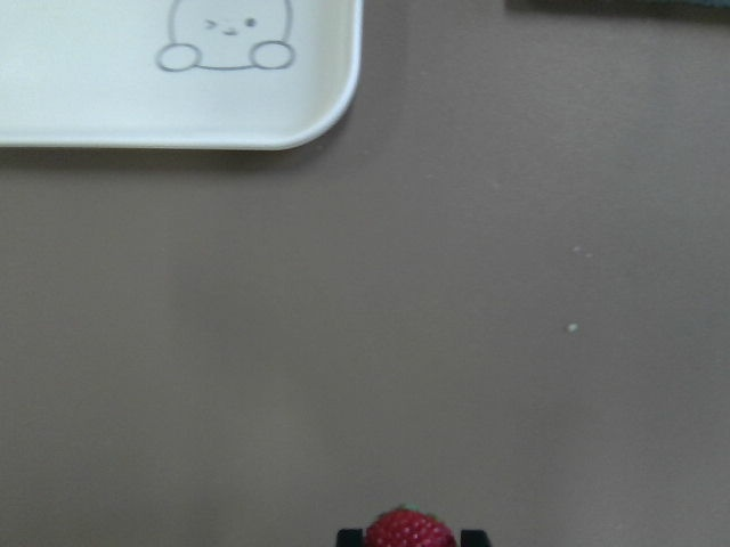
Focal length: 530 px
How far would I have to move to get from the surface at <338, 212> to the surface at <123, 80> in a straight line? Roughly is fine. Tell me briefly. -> About 0.11 meters apart.
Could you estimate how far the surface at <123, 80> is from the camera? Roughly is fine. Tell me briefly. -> Around 0.23 meters.
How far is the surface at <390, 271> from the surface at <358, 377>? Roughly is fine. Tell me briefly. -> About 0.04 meters, straight-line.
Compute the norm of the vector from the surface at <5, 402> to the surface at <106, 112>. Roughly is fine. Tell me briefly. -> Roughly 0.13 meters in a straight line.
